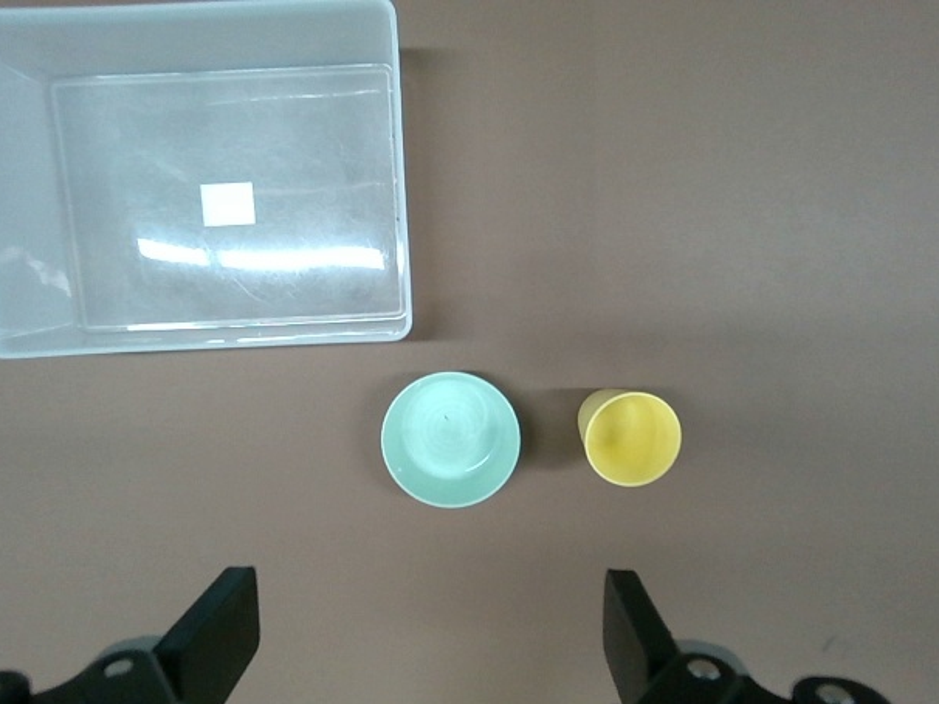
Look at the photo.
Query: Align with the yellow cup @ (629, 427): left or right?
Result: Right.
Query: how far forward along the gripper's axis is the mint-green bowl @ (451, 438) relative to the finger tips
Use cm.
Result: 39.5 cm.
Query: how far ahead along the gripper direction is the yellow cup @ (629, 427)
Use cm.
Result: 37.6 cm.
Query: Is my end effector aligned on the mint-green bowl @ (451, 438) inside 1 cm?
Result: No.
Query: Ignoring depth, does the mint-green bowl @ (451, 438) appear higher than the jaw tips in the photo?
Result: Yes.
